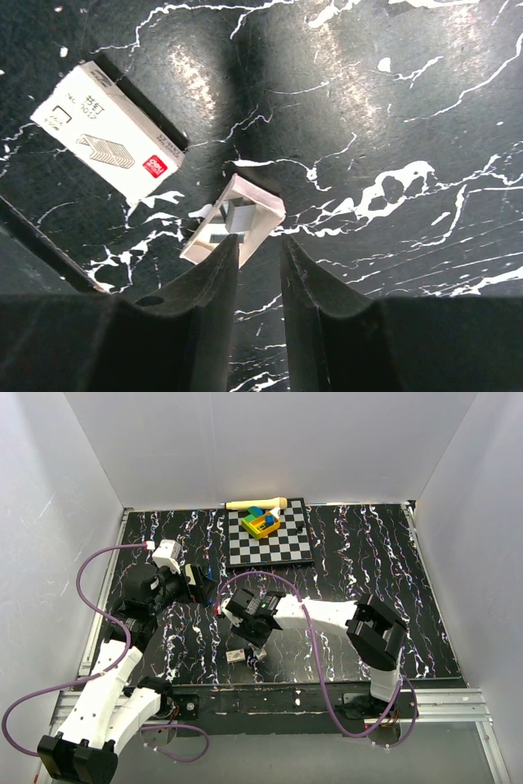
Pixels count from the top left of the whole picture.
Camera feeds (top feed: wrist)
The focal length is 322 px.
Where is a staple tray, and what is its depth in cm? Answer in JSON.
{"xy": [255, 199], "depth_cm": 15.7}
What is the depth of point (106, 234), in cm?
17.9
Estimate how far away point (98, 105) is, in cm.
12.4
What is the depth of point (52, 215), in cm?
17.2
